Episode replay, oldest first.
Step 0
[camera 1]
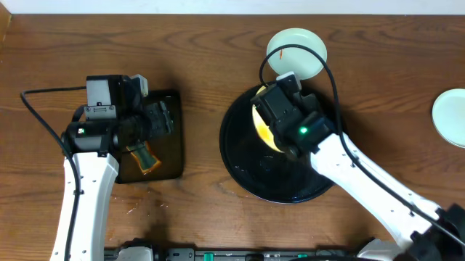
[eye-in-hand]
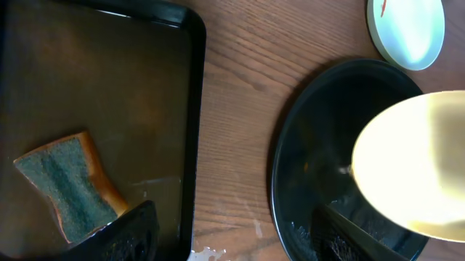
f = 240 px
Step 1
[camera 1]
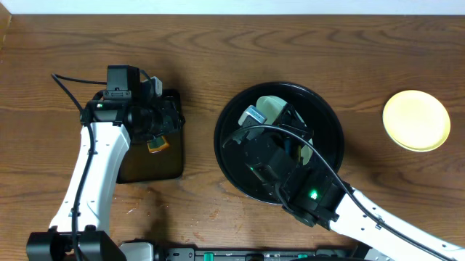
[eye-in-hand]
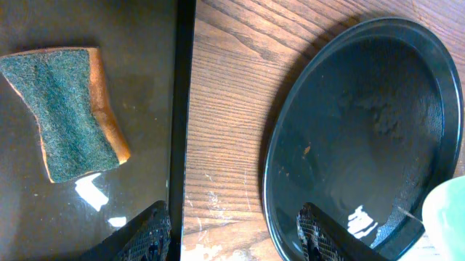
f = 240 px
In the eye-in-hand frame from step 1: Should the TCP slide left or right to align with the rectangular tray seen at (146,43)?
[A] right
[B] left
[B]
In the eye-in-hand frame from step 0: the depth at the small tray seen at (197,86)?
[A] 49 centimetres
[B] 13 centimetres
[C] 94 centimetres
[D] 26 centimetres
[D]
